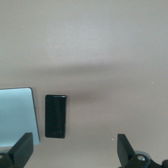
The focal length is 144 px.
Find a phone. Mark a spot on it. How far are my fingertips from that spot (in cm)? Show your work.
Where the fingertips would meet: pixel (76, 137), depth ≈ 16.4 cm
Phone: pixel (55, 115), depth ≈ 49.5 cm
Ahead = object depth - fingertip depth = 49.5 - 16.4 = 33.1 cm
Right of the fingertips ≈ -9.4 cm
Down from the fingertips ≈ 4.8 cm
Straight-line distance = sqrt(ahead^2 + right^2 + down^2) = sqrt(33.1^2 + (-9.4)^2 + 4.8^2) = 34.7 cm
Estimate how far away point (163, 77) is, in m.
0.490
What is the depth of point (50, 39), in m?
0.451
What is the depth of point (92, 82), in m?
0.485
